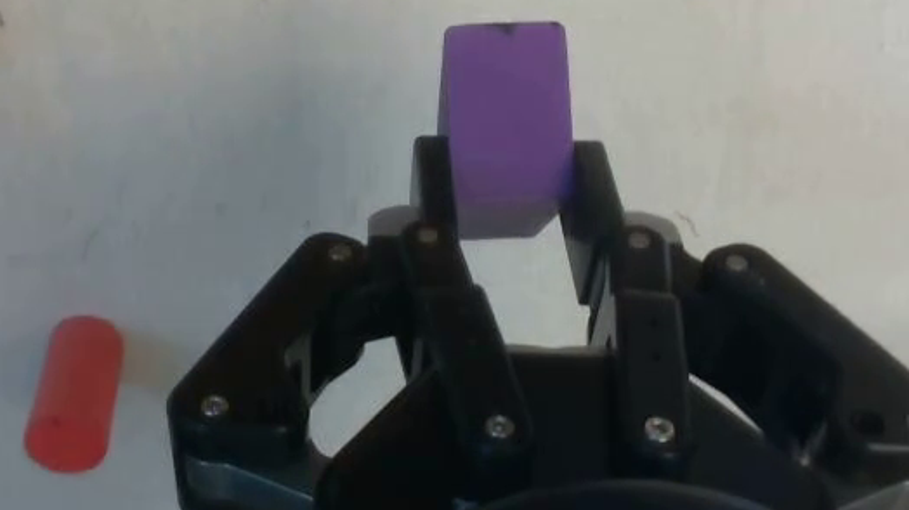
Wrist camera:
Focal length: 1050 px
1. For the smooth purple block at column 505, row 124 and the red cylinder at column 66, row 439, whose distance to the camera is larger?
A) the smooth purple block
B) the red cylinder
B
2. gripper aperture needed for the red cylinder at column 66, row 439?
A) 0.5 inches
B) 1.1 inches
B
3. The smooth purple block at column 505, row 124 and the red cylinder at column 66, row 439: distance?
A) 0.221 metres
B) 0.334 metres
A
